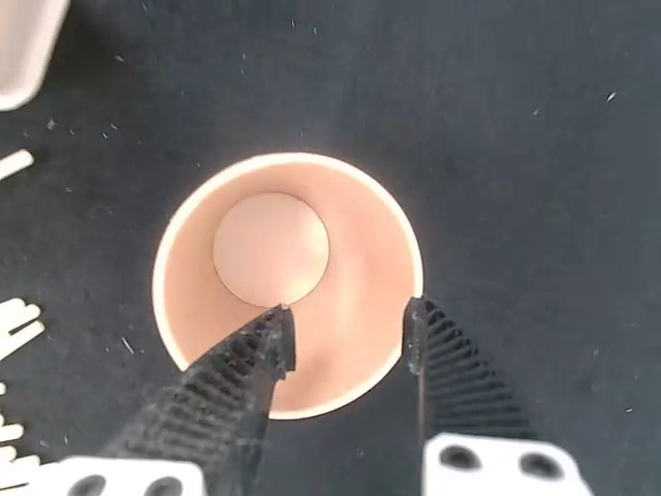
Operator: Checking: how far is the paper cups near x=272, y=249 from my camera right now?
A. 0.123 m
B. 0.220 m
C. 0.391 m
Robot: B
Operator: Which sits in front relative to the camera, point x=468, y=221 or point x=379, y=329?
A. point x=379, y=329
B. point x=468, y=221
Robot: A
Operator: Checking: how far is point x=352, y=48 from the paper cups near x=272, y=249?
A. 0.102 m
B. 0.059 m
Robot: A
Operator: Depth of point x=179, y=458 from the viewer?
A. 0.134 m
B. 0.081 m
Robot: B
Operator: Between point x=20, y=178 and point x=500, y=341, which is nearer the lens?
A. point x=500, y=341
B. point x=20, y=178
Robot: B
